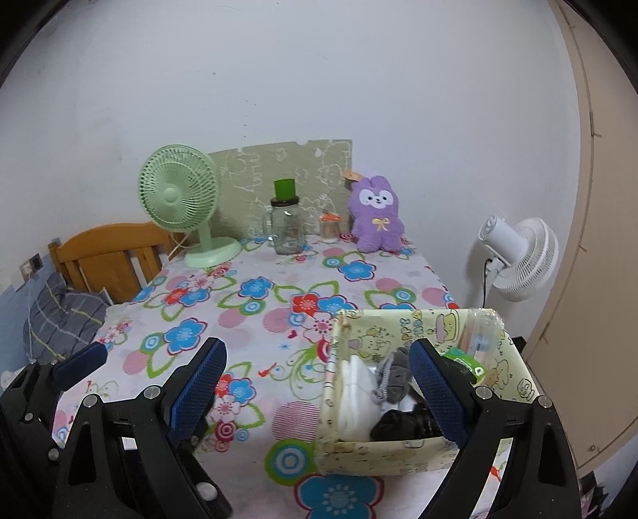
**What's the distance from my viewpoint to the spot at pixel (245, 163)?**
around 645 mm

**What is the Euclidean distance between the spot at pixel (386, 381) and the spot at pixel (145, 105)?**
around 956 mm

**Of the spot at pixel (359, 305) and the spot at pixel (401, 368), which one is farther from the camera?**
the spot at pixel (359, 305)

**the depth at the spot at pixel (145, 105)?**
around 510 mm

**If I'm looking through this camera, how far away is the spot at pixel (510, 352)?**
around 185 mm

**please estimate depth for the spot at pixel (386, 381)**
around 221 mm

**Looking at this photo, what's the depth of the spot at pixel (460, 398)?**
around 65 mm

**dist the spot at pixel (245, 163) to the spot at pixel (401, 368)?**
around 659 mm

